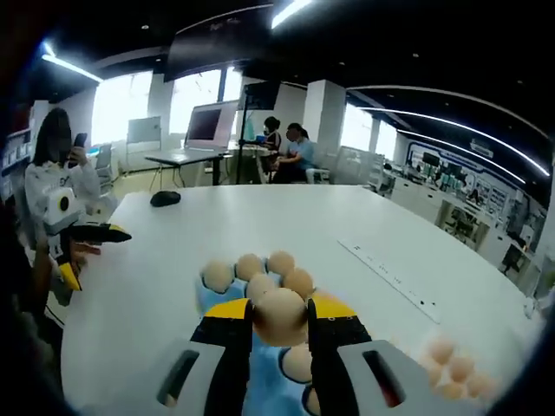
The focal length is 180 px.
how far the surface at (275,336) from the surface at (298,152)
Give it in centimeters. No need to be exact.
232 cm
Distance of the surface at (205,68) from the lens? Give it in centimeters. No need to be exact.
58 cm
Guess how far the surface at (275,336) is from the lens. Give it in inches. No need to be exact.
4 in
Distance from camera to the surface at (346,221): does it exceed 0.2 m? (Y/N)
Y
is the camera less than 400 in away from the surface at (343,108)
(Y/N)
Y
